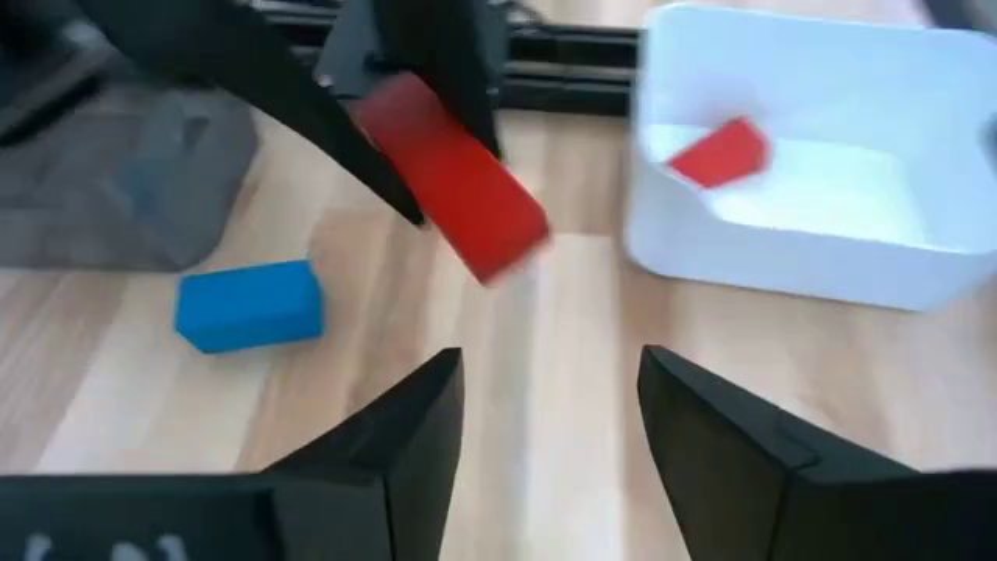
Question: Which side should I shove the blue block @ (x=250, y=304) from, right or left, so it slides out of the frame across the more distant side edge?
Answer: Left

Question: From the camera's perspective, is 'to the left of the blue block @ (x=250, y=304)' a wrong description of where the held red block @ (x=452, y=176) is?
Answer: Yes

